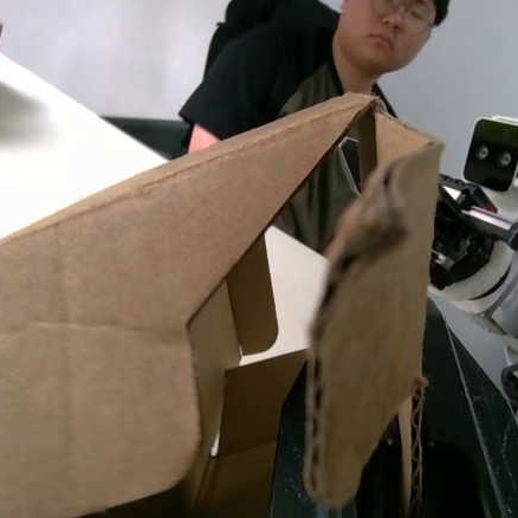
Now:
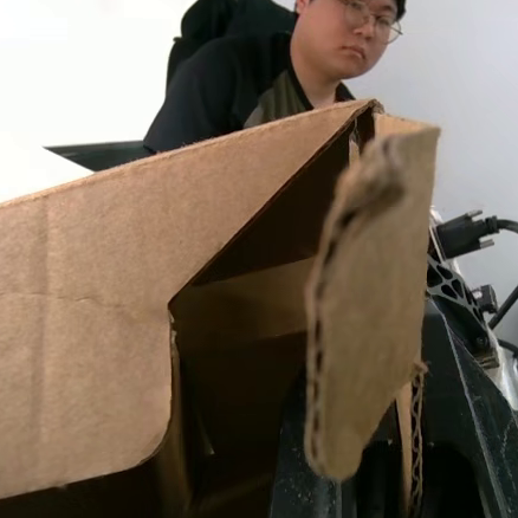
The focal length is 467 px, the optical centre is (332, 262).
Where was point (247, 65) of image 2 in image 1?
[291, 54]
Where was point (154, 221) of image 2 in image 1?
moved
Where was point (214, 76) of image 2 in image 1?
[257, 60]
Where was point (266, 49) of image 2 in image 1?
[311, 40]
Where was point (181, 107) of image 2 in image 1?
[221, 87]
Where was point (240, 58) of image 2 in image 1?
[285, 46]
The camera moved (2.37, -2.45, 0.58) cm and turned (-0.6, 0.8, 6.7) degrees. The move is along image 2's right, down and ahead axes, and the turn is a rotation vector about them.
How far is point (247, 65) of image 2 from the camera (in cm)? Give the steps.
Same point in image 1: (291, 54)
Lens distortion: small
Without the rotation = (291, 54) rotated by (0.6, -0.8, -6.7) degrees = (260, 54)
Shift in x = 260 − 247 = 13 px
Pixels from centre = 260 − 332 = -72 px
Depth = (focal length × move right − pixels from centre × move ahead) / shift = (467 × 2.37 − (-72) × 0.58) / 13 = (1106.79 − (-41.76)) / 13 = 1148.55 / 13 = 88.3 cm
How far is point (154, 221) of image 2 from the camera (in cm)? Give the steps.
Same point in image 1: it moved, so can't triangulate
Depth by eye ≈ 7.1 cm
